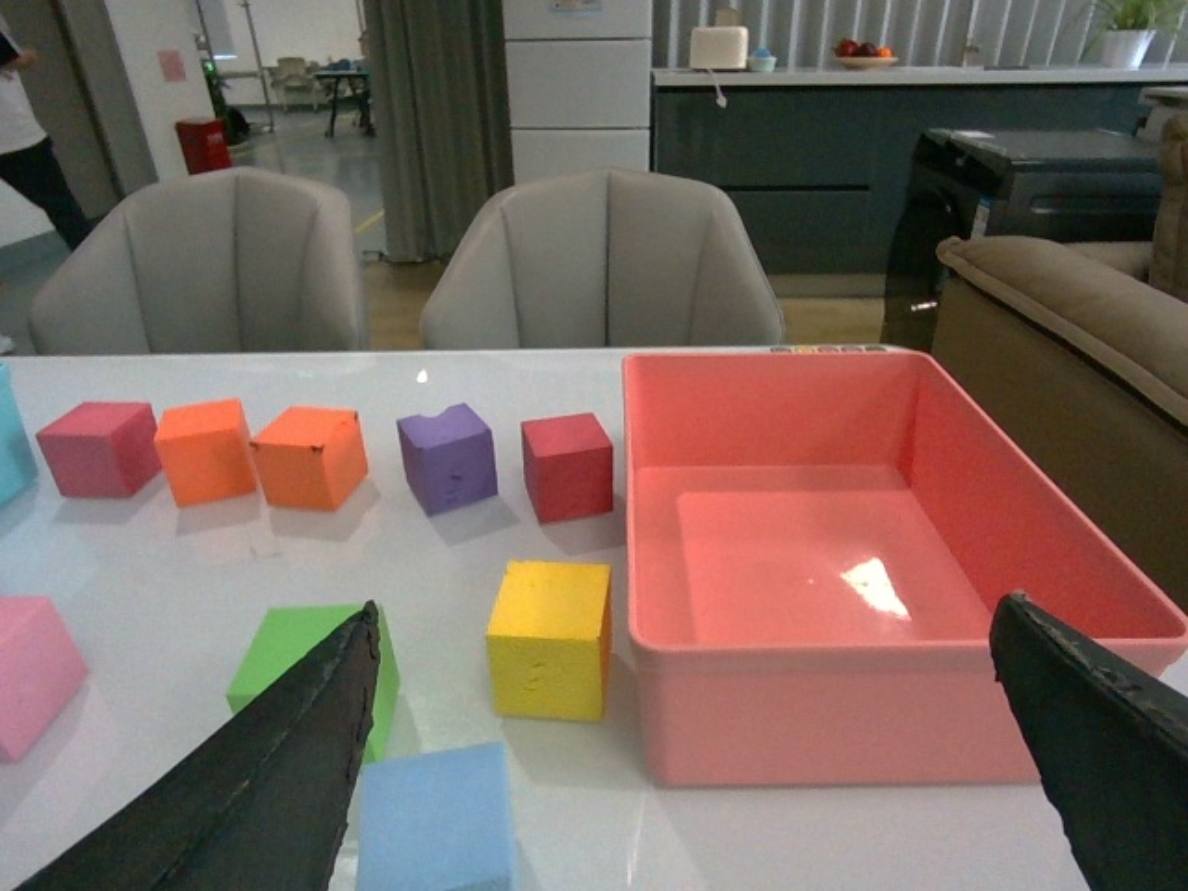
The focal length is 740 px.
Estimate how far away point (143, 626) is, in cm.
47.9
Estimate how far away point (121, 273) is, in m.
1.037
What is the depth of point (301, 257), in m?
1.019
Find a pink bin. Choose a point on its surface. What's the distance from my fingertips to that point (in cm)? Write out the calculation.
Where the fingertips would meet: pixel (653, 620), depth ≈ 10.0 cm
Pink bin: pixel (836, 713), depth ≈ 33.3 cm
Forward = object depth - fingertip depth = 33.3 - 10.0 = 23.3 cm
Right of the fingertips ≈ 10.1 cm
Down from the fingertips ≈ 9.5 cm
Total distance = √(forward² + right² + down²) = √(23.3² + 10.1² + 9.5²) = 27.1 cm
